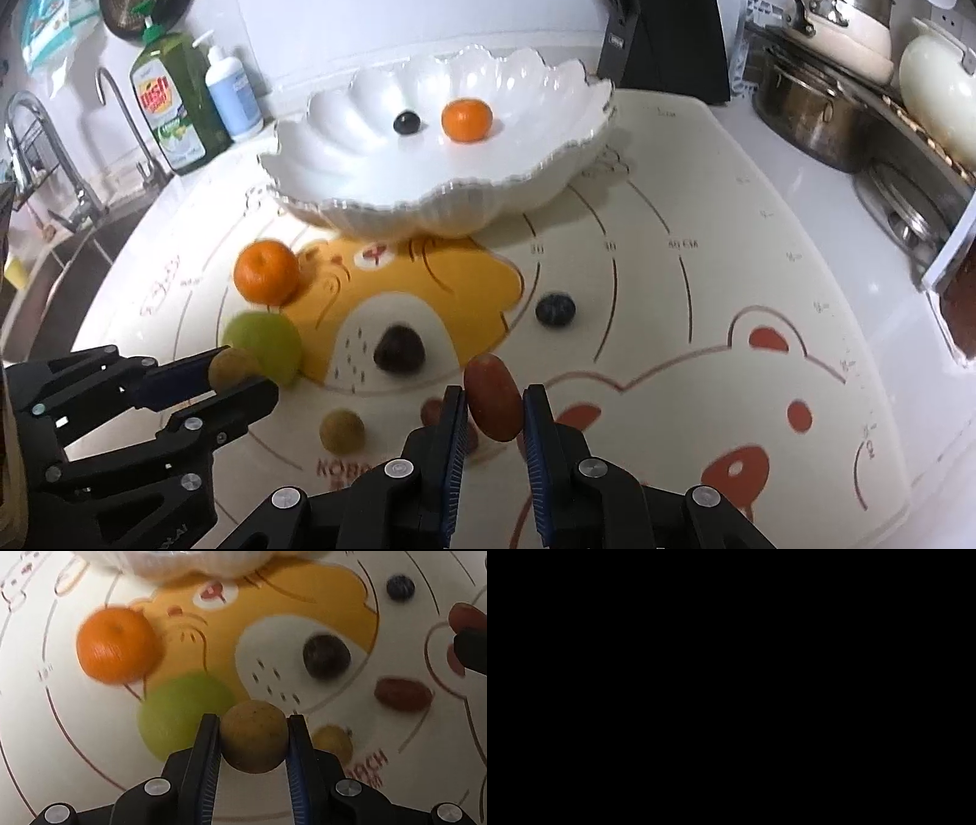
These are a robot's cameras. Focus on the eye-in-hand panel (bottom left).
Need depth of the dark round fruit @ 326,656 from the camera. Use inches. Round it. approximately 7 in
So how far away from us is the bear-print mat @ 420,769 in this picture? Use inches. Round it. approximately 6 in
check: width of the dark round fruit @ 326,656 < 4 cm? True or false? true
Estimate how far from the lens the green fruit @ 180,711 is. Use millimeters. approximately 138 mm
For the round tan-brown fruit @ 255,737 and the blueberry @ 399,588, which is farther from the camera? the blueberry
